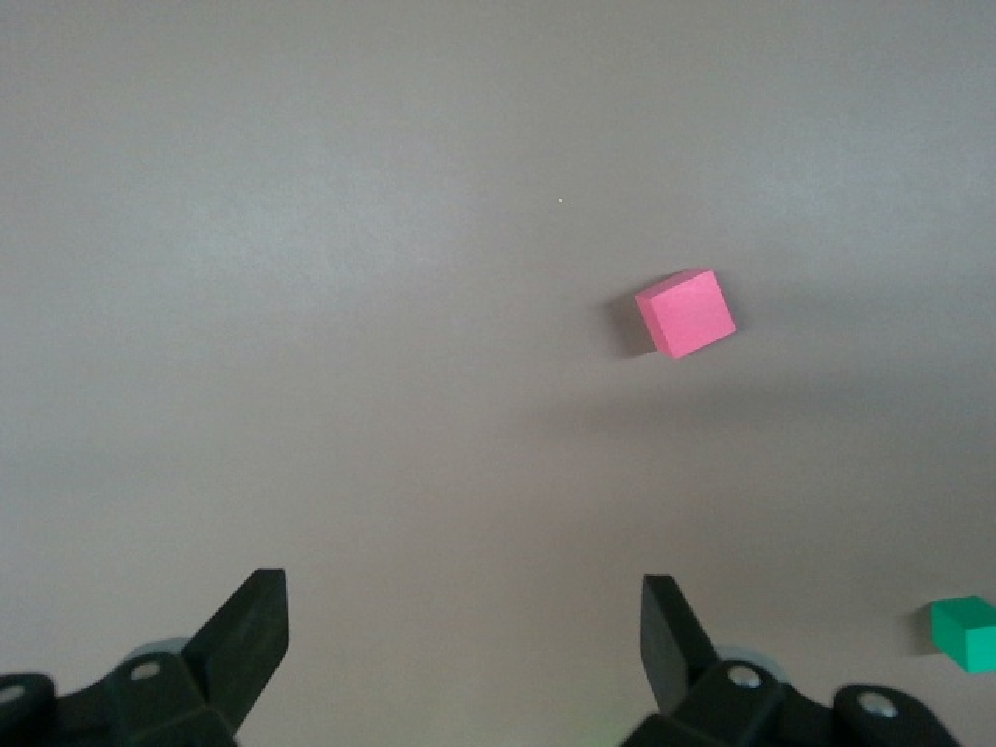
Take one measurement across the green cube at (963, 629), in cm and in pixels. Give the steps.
Real span ≈ 6.8 cm
Edges: (963, 598), (963, 666)
Span in the image = 666 − 598 = 68 px
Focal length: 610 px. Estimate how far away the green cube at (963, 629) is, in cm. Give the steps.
Depth = focal length × real span ÷ span in the image = 610 × 6.8 ÷ 68 = 61.0 cm
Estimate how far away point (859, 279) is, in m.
0.574
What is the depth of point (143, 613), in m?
0.645
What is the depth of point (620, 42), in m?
0.537
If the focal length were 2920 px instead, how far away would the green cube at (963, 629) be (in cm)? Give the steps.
Depth = focal length × real span ÷ span in the image = 2920 × 6.8 ÷ 68 = 292.0 cm
